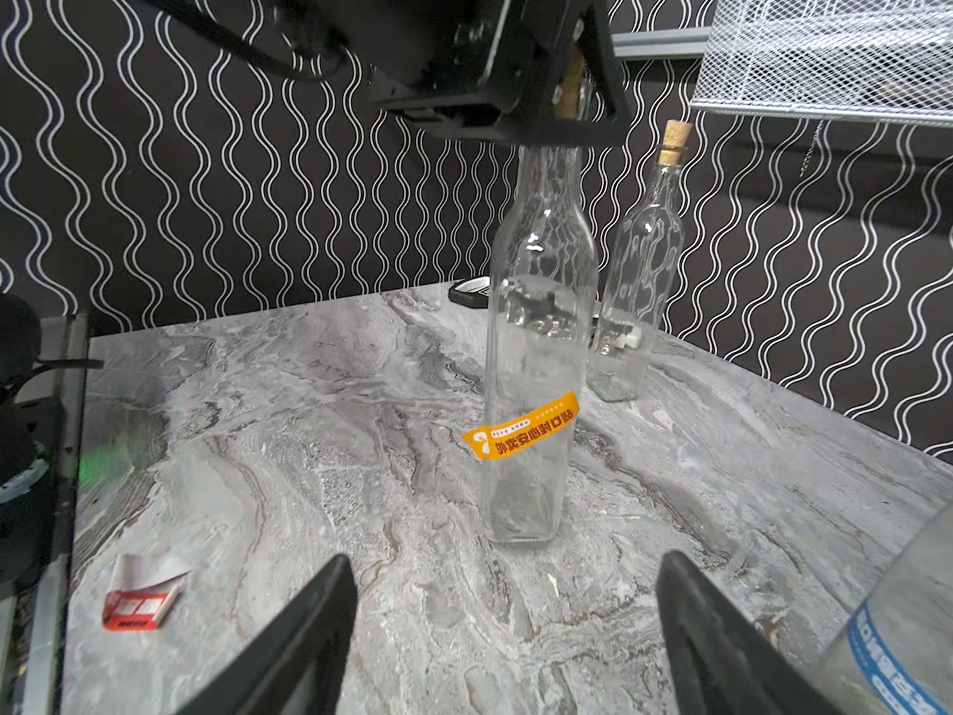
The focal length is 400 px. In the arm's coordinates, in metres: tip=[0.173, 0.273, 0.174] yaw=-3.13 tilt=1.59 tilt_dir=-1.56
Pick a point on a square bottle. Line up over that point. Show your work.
Square bottle: pixel (537, 346)
Spot straight below the gripper: below the picture
Offset right in the picture: about 0.014 m
Offset up in the picture: about 0.131 m
Picture right, in the arm's axes = (cos(yaw), sin(yaw)) = (cos(-3.13), sin(-3.13)) = (-1.000, -0.012)
Picture up, in the arm's axes = (-sin(yaw), cos(yaw)) = (0.012, -1.000)
Move = offset right * picture right + offset up * picture up = 0.014 * (-1.000, -0.012) + 0.131 * (0.012, -1.000) = (-0.012, -0.131) m
Goal = tip + move = (0.173, 0.273) + (-0.012, -0.131) = (0.161, 0.142) m
Distance to move = sqrt((-0.012)^2 + (-0.131)^2) = 0.132 m
Lined up to begin with (within 0.02 m)? 0.132 >= 0.02, so no
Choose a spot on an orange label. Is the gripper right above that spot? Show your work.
Orange label: pixel (522, 426)
Spot straight below the gripper: below the picture
Offset right in the picture: about 0.011 m
Offset up in the picture: about 0.129 m
Picture right, in the arm's axes = (cos(yaw), sin(yaw)) = (cos(-3.13), sin(-3.13)) = (-1.000, -0.012)
Picture up, in the arm's axes = (-sin(yaw), cos(yaw)) = (0.012, -1.000)
Move = offset right * picture right + offset up * picture up = 0.011 * (-1.000, -0.012) + 0.129 * (0.012, -1.000) = (-0.009, -0.129) m
Goal = tip + move = (0.173, 0.273) + (-0.009, -0.129) = (0.164, 0.144) m
Distance to move = sqrt((-0.009)^2 + (-0.129)^2) = 0.129 m
Lined up (within 0.02 m)? 0.129 >= 0.02, so no
